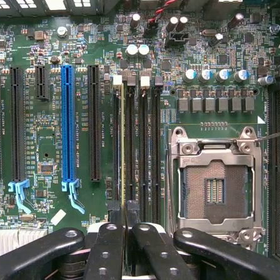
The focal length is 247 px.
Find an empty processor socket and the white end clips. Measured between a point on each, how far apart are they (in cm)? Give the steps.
Empty processor socket: at (217, 189), depth ≈ 19.8 cm
White end clips: at (118, 79), depth ≈ 18.1 cm
Difference in the image plane ≈ 11.7 cm
Depth difference = 19.8 − 18.1 = 1.7 cm
Straight-line distance = √(difference in the image plane² + depth difference²) = √(11.7² + 1.7²) = 11.8 cm
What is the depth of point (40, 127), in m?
0.202
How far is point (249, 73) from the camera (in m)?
0.200
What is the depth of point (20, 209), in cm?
20.3
